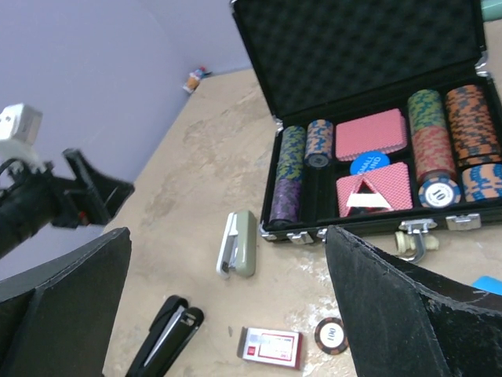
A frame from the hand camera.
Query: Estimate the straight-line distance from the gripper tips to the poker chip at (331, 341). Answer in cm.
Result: Looks like 28.8 centimeters.
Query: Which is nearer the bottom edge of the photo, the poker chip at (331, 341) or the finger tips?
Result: The poker chip at (331, 341) is nearer the bottom of the photo than the finger tips.
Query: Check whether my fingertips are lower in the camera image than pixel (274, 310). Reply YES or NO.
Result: NO.
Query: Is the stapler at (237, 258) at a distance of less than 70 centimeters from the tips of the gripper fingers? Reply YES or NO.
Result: YES
